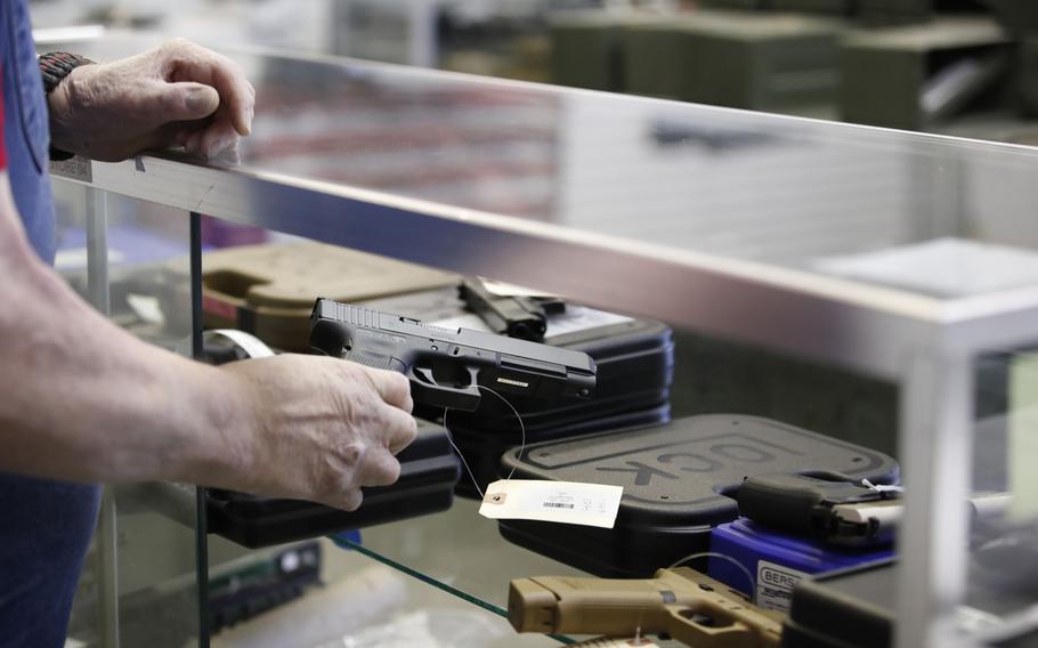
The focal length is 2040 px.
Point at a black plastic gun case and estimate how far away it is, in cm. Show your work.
Position in the image: (670, 486)
Edge pixels: (499, 527), (892, 459)
Size in pixels = sqrt((892 - 499)**2 + (527 - 459)**2) = 399 px
True size ~ 25.5 cm
Depth = focal length * true size / size in pixels = 2040 * 25.5 / 399 = 130.4 cm
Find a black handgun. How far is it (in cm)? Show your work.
Position in the image: (449, 356)
Edge pixels: (310, 329), (593, 386)
Size in pixels = sqrt((593 - 310)**2 + (386 - 329)**2) = 289 px
True size ~ 17.1 cm
Depth = focal length * true size / size in pixels = 2040 * 17.1 / 289 = 120.7 cm
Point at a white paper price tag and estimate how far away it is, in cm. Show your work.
Position in the image: (552, 502)
Edge pixels: (483, 499), (618, 504)
Size in pixels = sqrt((618 - 483)**2 + (504 - 499)**2) = 135 px
True size ~ 8.4 cm
Depth = focal length * true size / size in pixels = 2040 * 8.4 / 135 = 126.9 cm
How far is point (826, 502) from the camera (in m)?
1.161
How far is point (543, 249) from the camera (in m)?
0.984
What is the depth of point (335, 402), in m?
1.069
